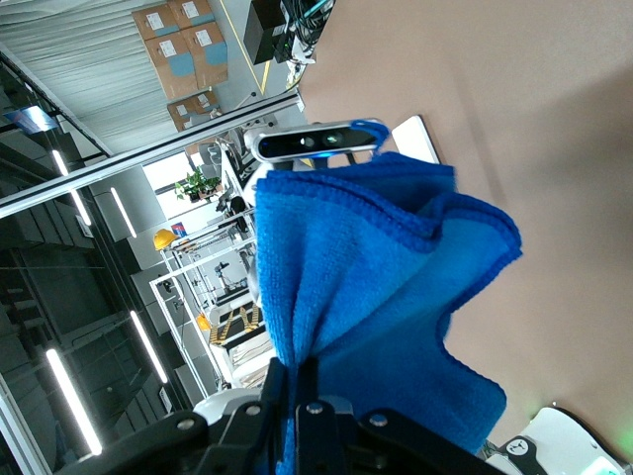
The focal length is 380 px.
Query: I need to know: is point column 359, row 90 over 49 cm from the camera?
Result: yep
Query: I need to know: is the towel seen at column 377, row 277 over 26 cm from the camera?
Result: nope
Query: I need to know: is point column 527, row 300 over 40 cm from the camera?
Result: yep
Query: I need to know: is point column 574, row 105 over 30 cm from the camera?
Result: yep
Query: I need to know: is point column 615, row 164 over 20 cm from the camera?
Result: yep
